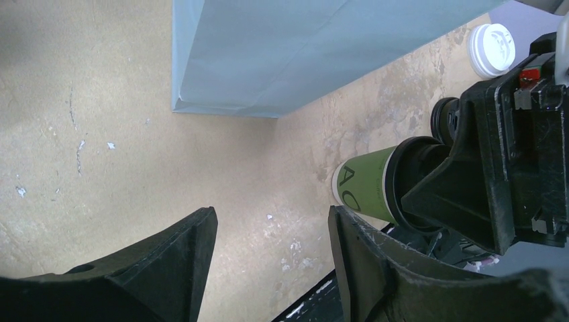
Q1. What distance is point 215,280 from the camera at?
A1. about 28.3 centimeters

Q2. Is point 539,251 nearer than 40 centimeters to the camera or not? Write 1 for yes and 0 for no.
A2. 0

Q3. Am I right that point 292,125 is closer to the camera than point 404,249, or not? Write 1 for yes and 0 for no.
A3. 0

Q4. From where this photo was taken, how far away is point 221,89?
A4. about 21.4 centimeters

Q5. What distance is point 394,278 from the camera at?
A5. about 6.7 centimeters

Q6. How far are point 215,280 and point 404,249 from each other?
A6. about 24.0 centimeters

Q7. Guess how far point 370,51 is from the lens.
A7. about 16.5 centimeters

